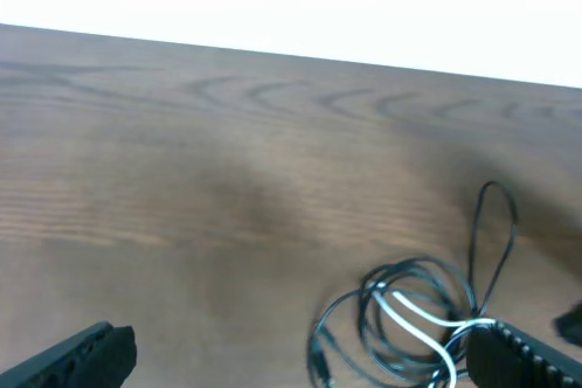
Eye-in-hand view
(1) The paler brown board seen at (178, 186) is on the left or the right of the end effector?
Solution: Left
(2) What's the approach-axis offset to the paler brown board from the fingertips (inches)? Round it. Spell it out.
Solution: Fifteen inches
